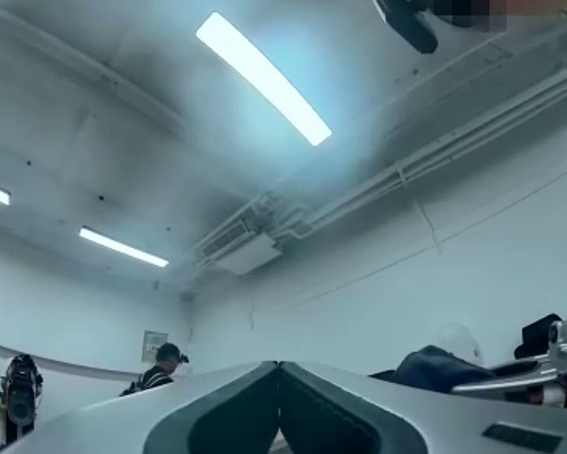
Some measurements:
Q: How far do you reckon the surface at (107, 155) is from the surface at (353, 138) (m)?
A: A string stretched from the surface at (107, 155) to the surface at (353, 138) would measure 2.97 m.
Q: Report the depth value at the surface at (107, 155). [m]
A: The distance between the lens and the surface at (107, 155) is 2.35 m.
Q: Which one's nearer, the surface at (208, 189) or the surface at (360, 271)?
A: In the depth comparison of the surface at (208, 189) and the surface at (360, 271), the closer one is the surface at (360, 271).
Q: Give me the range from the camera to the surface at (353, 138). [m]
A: Along the camera's viewing axis, the surface at (353, 138) is 2.76 m out.
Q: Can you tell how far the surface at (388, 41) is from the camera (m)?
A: Relative to the camera, the surface at (388, 41) sits at a depth of 2.06 m.
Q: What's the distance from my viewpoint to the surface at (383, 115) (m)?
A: From the viewpoint of this photo, the surface at (383, 115) is 2.56 m away.
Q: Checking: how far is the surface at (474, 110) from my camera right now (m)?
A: Judging by eye, the surface at (474, 110) is 2.23 m from the camera.
